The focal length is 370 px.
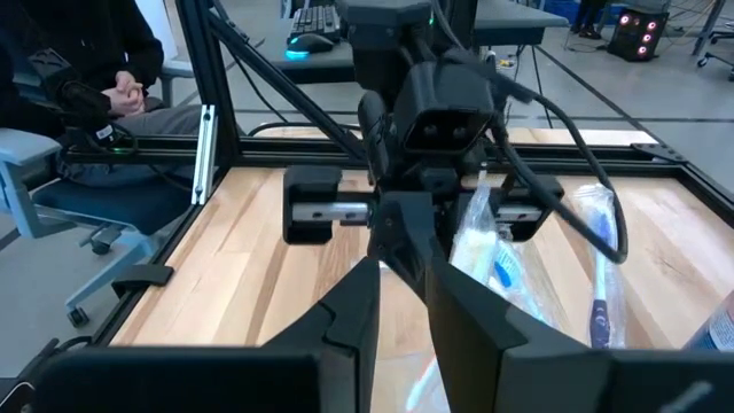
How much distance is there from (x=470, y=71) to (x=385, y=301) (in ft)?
0.85

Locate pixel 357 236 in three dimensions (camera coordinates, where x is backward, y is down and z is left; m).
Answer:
(-0.480, 0.038, 0.012)

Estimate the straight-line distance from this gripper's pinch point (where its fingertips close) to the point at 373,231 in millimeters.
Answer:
115

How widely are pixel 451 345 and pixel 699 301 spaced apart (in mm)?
465

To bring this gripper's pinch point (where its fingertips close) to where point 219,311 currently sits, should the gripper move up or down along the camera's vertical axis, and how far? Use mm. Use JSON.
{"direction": "down", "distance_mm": 90}

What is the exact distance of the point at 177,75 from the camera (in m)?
1.28

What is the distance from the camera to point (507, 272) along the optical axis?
0.767ft

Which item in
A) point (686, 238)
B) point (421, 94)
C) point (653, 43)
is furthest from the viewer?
point (653, 43)

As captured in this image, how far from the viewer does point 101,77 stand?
1.05 metres

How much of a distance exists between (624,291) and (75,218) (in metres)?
1.36

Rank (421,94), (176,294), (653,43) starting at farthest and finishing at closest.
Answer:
(653,43), (176,294), (421,94)

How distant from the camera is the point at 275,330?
367 mm

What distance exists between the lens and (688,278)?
0.42 m

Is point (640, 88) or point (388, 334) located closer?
point (388, 334)

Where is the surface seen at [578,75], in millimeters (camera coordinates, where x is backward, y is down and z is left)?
(-3757, -1346, -2156)

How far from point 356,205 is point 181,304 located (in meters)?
0.27

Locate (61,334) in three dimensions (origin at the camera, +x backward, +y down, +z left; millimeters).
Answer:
(-1294, 446, 1073)

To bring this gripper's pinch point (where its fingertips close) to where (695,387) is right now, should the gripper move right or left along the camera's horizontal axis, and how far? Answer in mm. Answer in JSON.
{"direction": "right", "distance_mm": 20}

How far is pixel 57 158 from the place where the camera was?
3.551ft

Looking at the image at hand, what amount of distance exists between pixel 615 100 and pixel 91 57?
12.198 ft

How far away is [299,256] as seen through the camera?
451mm

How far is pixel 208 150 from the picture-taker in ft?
1.80

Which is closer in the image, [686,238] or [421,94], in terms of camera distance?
[421,94]

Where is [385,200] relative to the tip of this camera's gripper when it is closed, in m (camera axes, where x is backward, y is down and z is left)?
(-0.099, -0.022, 0.000)

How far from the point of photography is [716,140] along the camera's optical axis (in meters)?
2.62

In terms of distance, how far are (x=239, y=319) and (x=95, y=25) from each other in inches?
42.79

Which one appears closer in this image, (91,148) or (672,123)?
(91,148)
